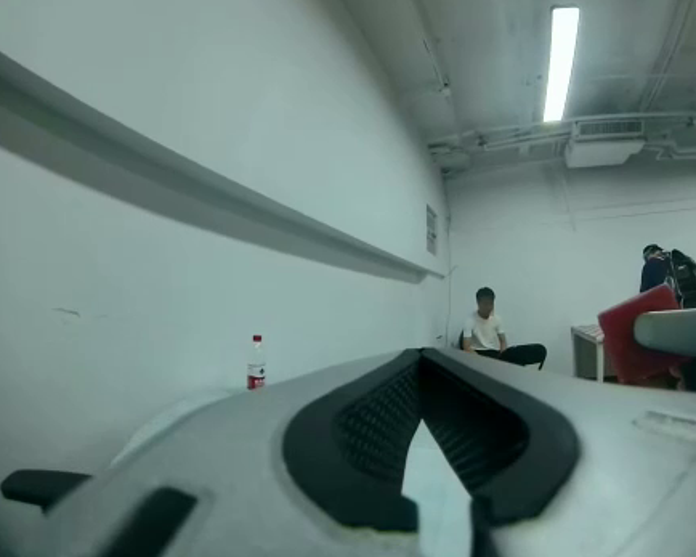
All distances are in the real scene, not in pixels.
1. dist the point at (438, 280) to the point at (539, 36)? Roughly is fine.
It comes to 9 ft.
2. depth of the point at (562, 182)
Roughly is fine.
About 7 ft from the camera.
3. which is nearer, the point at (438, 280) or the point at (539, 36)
That would be the point at (539, 36).
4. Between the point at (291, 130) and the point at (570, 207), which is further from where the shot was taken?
Farther: the point at (570, 207)
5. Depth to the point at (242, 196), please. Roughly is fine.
3 ft from the camera.
